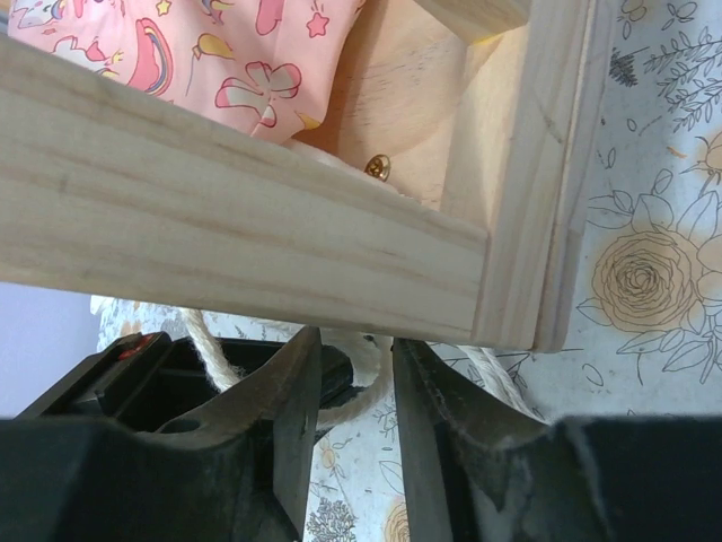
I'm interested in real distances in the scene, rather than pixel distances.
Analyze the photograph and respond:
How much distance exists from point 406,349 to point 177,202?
0.07 meters

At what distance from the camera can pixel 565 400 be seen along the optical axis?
207 millimetres

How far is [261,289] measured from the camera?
0.225 ft

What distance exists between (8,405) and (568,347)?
0.74 metres

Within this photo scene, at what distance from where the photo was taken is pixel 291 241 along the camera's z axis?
0.07 m

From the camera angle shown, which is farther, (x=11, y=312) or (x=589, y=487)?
(x=11, y=312)

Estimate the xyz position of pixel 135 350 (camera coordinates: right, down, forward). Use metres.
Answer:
(-0.084, 0.030, 0.180)

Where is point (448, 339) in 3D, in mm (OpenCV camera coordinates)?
(18, 14, 98)

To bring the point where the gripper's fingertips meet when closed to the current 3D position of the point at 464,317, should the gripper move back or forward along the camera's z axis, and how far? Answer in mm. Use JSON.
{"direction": "back", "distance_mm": 49}

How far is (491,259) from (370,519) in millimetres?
224

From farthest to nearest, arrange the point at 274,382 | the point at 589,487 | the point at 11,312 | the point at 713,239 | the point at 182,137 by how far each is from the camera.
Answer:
the point at 11,312 > the point at 713,239 > the point at 274,382 > the point at 182,137 > the point at 589,487

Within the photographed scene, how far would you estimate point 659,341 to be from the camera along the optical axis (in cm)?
18.5

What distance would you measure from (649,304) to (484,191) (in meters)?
0.12

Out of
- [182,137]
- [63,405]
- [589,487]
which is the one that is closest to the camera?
[589,487]

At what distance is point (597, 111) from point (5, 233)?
0.439 ft

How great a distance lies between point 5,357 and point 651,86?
0.79 m

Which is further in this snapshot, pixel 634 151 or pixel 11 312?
pixel 11 312

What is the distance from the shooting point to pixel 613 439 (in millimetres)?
33

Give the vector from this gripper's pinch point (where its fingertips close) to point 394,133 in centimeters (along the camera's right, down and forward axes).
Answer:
(1.3, -6.7, 2.0)

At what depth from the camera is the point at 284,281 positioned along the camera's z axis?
7.1 centimetres

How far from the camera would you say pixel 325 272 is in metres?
0.08

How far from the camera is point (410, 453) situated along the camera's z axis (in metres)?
0.11

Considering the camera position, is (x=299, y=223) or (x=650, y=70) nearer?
(x=299, y=223)

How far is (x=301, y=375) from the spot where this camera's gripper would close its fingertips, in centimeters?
4.4

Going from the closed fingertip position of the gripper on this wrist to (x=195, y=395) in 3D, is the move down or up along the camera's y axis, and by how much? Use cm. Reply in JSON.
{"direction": "down", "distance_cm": 2.5}

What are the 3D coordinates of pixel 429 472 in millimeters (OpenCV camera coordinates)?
(11, 32, 77)

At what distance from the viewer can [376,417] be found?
28.5cm
